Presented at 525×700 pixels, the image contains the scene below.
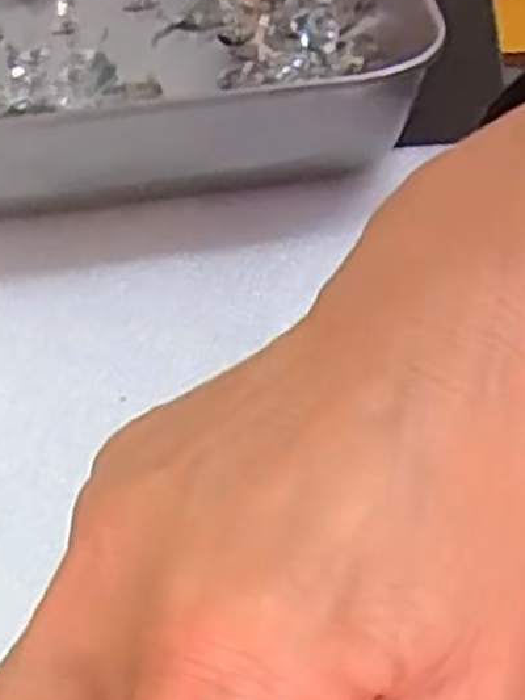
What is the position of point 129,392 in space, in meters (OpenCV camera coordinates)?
(-0.037, 0.012, 0.272)

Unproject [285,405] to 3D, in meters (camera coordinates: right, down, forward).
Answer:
(0.003, 0.008, 0.142)

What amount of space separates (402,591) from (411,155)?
229 millimetres

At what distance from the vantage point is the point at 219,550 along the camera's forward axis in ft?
0.390

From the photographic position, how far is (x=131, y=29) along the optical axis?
1.319 ft

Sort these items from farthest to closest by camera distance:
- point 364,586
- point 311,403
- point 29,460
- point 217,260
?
point 217,260 > point 29,460 > point 311,403 > point 364,586

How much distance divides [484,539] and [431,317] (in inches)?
1.36

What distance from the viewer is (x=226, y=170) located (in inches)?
12.04

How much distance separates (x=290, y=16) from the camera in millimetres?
387

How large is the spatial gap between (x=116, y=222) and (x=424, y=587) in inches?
8.64

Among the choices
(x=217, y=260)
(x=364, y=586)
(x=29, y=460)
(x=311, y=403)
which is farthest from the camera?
(x=217, y=260)

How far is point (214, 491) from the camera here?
129mm

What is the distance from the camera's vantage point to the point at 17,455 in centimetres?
26.5

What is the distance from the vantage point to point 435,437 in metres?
0.132

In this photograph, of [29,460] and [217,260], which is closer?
[29,460]

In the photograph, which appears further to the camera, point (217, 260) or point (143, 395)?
point (217, 260)

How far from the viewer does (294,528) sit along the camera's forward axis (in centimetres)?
12.0

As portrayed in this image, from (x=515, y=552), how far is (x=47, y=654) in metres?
0.066

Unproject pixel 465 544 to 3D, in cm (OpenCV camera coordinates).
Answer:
(2.7, 2.6, 12.7)

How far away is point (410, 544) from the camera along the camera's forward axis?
12.3 centimetres

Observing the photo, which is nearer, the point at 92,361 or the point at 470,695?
the point at 470,695
